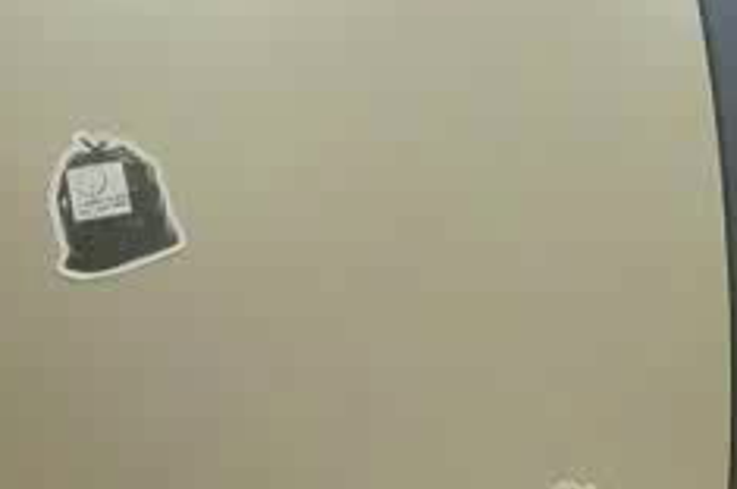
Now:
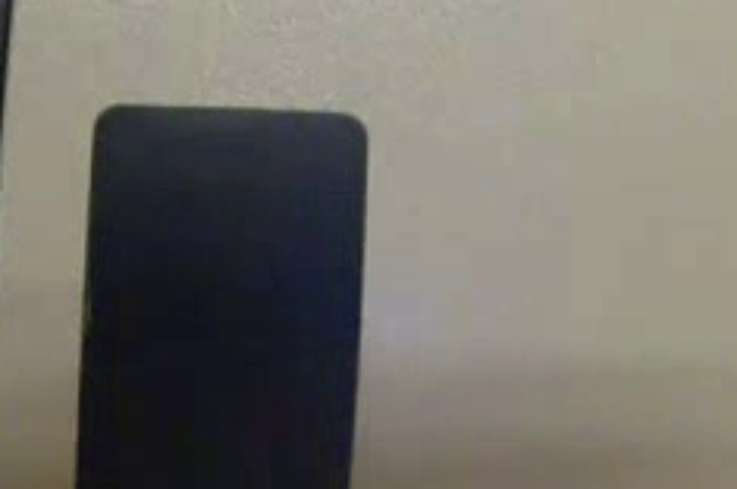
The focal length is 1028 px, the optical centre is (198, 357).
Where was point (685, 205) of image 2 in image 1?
[3, 266]
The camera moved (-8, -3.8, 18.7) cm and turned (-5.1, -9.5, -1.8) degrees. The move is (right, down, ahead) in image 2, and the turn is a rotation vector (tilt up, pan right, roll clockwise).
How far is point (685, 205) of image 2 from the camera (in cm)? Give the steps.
Same point in image 1: (3, 266)
Lens distortion: too large to triangulate
Estimated depth ≈ 14.2 cm
